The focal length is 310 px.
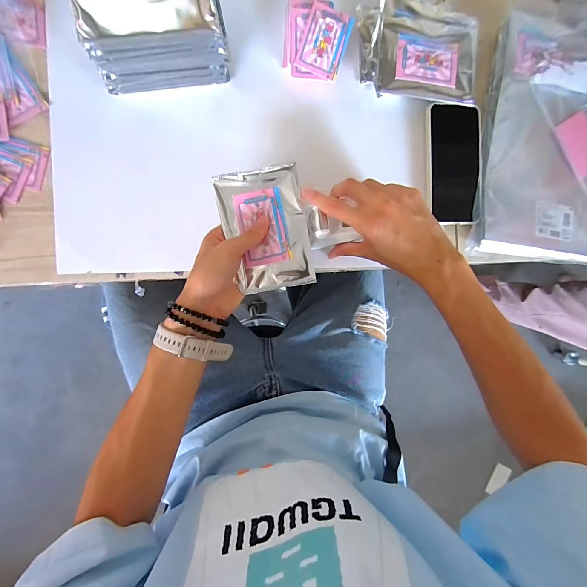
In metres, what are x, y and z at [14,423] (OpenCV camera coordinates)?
(-1.030, 0.482, 1.151)

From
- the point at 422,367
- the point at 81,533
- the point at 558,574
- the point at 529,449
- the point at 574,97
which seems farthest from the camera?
the point at 422,367

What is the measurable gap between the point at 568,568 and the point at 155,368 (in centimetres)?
36.3

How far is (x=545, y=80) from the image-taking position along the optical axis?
431 millimetres

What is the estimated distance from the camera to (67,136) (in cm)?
37.9

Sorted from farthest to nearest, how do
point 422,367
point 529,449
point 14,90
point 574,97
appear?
point 422,367 → point 574,97 → point 14,90 → point 529,449

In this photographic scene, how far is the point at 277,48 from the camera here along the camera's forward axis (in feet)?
1.347

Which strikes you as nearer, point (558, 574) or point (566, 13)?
point (558, 574)

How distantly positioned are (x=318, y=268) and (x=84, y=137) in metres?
0.326

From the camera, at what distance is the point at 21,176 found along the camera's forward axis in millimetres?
373

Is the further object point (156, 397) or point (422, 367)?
point (422, 367)

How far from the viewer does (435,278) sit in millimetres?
326

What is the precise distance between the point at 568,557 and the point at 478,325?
0.188 meters

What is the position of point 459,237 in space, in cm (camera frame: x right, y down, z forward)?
(23.8, -8.0, 43.7)

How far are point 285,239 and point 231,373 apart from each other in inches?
8.63

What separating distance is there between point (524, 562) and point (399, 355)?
1.142 metres

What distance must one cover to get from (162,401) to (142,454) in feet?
0.184

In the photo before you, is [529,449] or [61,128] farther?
[61,128]

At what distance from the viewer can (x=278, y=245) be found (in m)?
0.365

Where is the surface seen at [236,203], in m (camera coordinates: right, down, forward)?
(-0.066, -0.104, 0.363)

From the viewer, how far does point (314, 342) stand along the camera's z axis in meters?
0.489

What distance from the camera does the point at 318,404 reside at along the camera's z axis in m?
0.452

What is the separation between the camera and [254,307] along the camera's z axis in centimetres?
109.5
